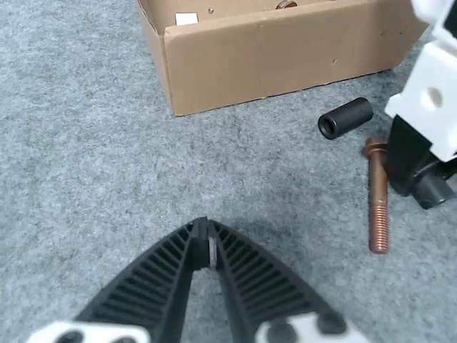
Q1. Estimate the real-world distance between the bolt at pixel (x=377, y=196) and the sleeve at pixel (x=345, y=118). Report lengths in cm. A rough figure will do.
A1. Roughly 5 cm.

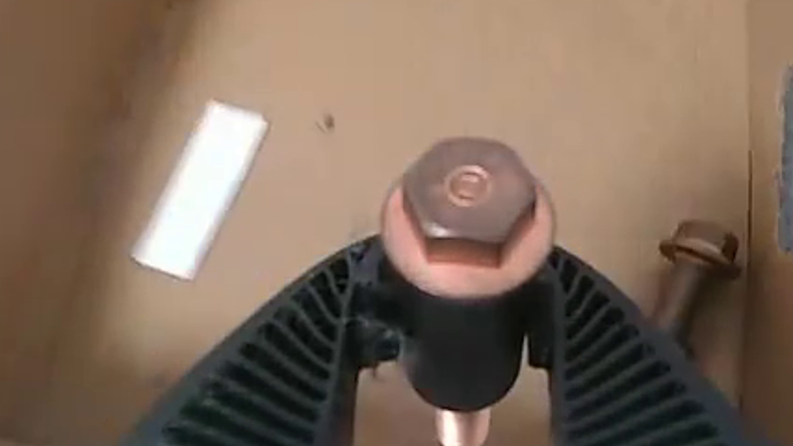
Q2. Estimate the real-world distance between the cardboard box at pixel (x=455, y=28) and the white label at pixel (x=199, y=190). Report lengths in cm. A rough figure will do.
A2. Roughly 9 cm.

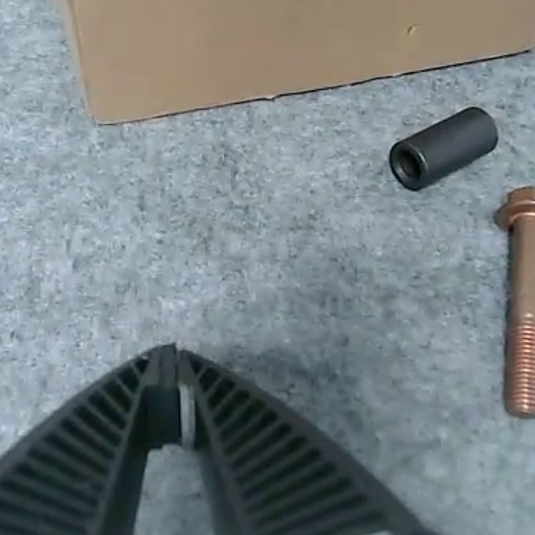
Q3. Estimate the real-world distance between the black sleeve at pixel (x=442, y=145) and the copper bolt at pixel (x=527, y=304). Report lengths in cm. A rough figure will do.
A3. Roughly 5 cm.

